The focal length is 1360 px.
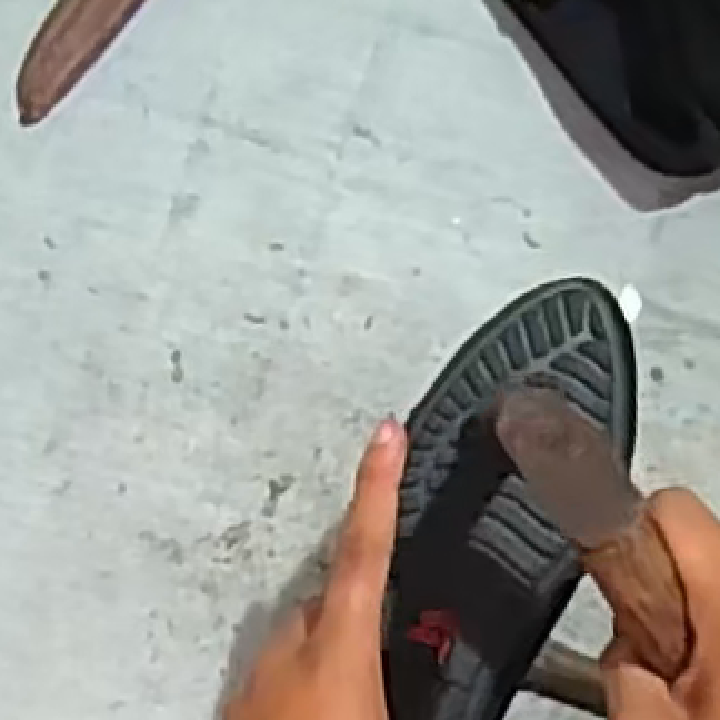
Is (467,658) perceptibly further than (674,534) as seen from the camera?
Yes

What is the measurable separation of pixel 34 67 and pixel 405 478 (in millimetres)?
377

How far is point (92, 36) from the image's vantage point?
75.7 cm

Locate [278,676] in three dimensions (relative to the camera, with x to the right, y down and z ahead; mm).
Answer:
(-29, 111, 481)

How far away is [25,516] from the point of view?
0.68m

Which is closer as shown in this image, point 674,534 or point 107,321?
point 674,534

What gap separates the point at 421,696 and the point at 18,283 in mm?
341

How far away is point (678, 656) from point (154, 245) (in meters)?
0.40

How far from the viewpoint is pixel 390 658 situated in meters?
0.50

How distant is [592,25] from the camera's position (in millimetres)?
772

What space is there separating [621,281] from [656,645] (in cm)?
34.6

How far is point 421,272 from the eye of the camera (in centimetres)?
74.2

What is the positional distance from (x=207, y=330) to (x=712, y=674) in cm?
37.3

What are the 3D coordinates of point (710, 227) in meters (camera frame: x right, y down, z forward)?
(0.192, -0.074, 0.770)

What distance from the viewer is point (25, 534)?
2.206 feet

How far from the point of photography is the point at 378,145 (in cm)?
76.8

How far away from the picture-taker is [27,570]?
2.188ft

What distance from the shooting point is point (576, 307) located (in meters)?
0.52

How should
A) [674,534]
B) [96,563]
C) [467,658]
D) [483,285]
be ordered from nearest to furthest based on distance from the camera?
[674,534] < [467,658] < [96,563] < [483,285]

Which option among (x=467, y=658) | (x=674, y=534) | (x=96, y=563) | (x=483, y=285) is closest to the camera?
(x=674, y=534)

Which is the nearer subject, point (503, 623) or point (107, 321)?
point (503, 623)

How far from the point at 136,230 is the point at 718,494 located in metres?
0.34

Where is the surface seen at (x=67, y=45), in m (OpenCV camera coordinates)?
(-0.166, -0.179, 0.753)
